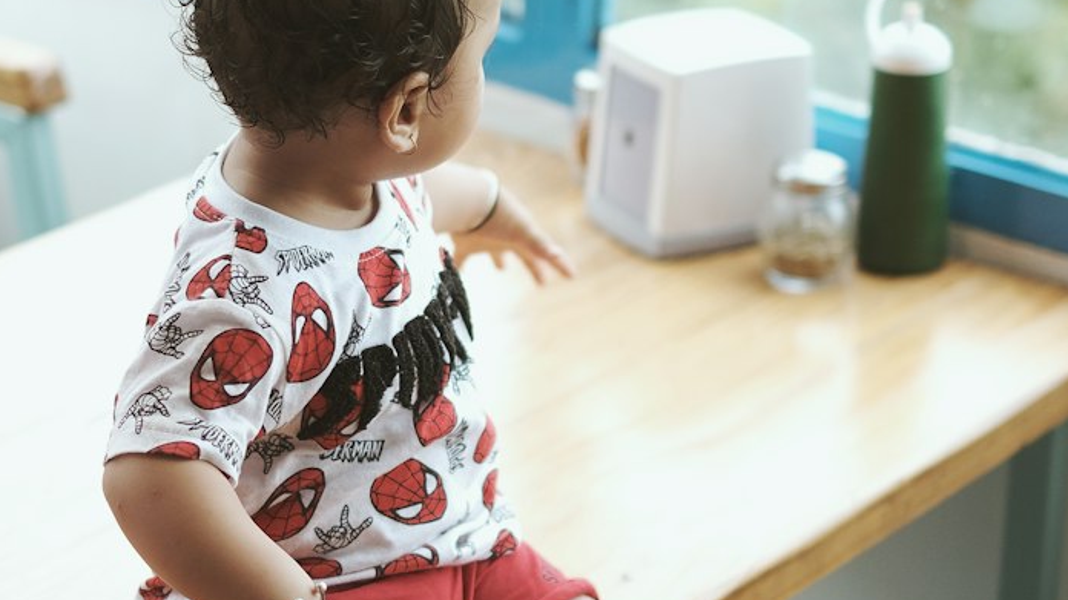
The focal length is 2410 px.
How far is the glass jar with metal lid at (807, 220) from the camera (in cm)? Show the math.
Edges: (806, 149), (806, 292)
Physical span ≈ 11.3 cm
Apparent span = 292 - 149 = 143 px
Distance = focal length * physical span / apparent span = 2410 * 11.3 / 143 = 190.4 cm
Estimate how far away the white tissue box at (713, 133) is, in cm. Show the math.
Edges: (695, 9), (695, 254)
Physical span ≈ 19.6 cm
Apparent span = 254 - 9 = 245 px
Distance = focal length * physical span / apparent span = 2410 * 19.6 / 245 = 192.8 cm
